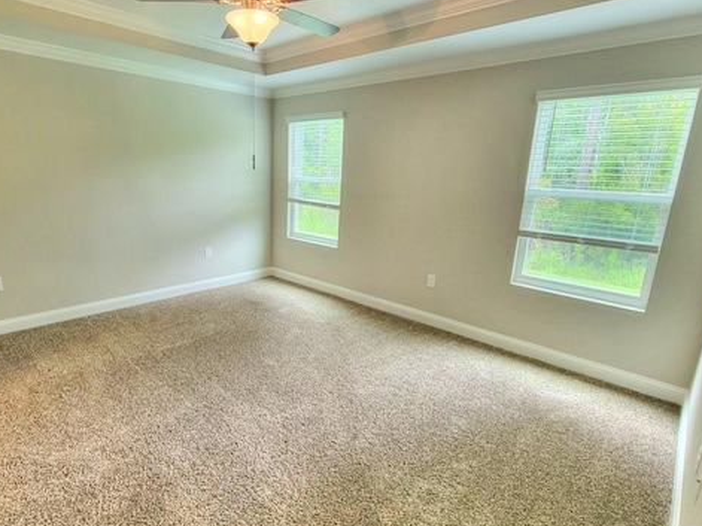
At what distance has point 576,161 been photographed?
2877 millimetres

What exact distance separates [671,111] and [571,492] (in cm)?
225

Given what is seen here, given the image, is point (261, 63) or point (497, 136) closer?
point (497, 136)

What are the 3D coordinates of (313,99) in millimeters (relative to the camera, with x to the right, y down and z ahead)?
(-438, -1820, 4253)

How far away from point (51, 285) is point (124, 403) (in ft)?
5.73

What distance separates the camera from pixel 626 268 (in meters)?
2.80

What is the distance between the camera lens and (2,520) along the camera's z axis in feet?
4.70

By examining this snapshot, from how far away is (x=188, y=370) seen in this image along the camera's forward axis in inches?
104

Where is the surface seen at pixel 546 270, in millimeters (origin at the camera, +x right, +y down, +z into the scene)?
(1477, 54, 3143)

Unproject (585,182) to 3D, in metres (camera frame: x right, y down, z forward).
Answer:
(1.60, -0.56, 2.86)

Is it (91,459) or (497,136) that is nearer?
(91,459)

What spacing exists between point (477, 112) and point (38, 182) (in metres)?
3.68

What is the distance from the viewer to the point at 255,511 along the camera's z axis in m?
1.61

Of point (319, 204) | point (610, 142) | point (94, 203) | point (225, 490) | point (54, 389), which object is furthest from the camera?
point (319, 204)

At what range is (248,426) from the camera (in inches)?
83.9

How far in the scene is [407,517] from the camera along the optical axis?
167 centimetres

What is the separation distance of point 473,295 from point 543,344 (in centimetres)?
64

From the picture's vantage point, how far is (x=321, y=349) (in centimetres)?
313

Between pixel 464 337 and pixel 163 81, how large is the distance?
147 inches

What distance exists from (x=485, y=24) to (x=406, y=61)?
93 centimetres

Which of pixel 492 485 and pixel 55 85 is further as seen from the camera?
pixel 55 85

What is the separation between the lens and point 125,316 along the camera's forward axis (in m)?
3.50

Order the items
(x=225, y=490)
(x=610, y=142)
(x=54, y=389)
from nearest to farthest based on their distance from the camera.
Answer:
(x=225, y=490) < (x=54, y=389) < (x=610, y=142)
